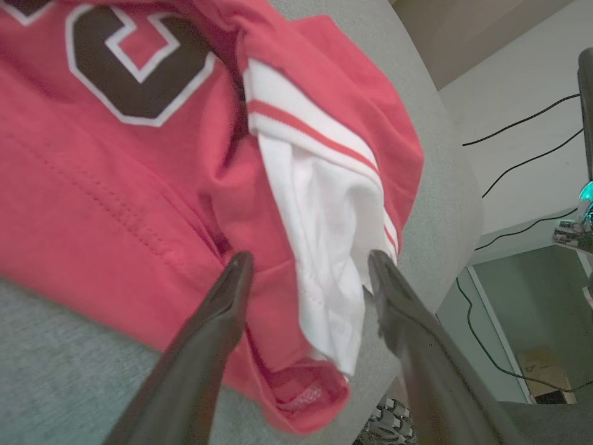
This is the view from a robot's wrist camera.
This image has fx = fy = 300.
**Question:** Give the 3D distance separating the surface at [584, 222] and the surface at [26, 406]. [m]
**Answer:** The distance is about 0.273m.

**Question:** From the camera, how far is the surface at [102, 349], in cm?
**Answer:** That's 10.3cm.

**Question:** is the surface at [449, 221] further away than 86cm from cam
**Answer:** No.

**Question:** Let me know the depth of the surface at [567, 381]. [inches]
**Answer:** It's about 32.3in away.

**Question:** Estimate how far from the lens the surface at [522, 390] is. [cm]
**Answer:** The camera is 83.6cm from the surface at [522, 390].

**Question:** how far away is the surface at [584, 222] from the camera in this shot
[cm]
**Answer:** That's 17.0cm.

